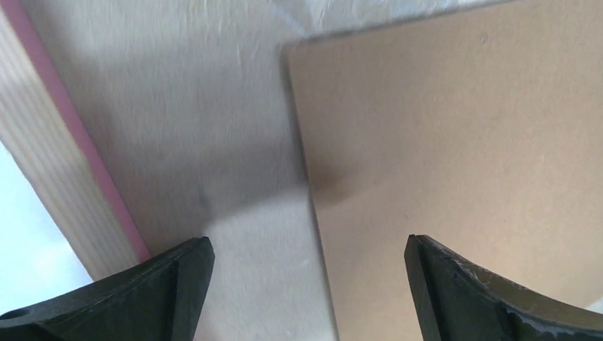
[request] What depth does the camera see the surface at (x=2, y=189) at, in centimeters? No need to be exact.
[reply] It's roughly 12 centimeters from the lens.
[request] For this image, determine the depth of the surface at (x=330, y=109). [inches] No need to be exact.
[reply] I'd say 6 inches.
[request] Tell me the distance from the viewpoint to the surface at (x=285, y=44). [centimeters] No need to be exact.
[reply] The surface at (x=285, y=44) sits about 14 centimeters away.
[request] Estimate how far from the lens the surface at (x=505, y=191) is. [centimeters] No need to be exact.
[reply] The camera is 22 centimeters from the surface at (x=505, y=191).
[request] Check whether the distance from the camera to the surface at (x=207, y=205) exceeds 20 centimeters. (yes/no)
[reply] No
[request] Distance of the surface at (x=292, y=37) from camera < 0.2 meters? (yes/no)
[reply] Yes
